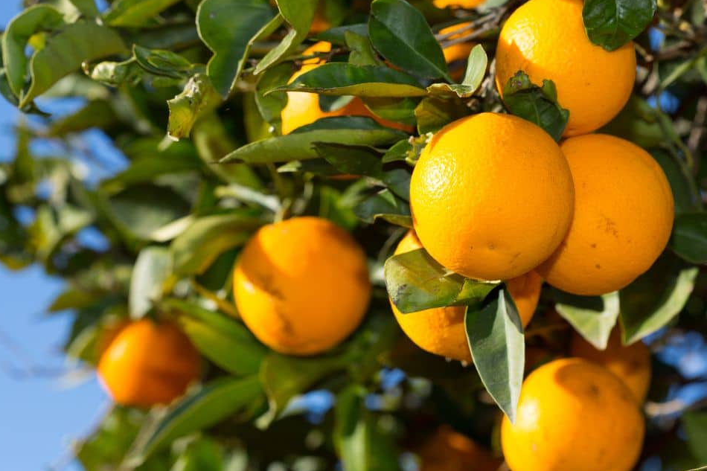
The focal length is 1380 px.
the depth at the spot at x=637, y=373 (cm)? 80.6 centimetres.
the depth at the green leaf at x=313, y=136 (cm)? 68.6 centimetres.
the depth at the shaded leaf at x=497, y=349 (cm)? 64.4 centimetres.
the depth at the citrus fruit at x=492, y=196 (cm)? 60.2 centimetres.
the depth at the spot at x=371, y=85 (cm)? 63.5 centimetres.
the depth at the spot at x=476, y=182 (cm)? 60.3 centimetres.
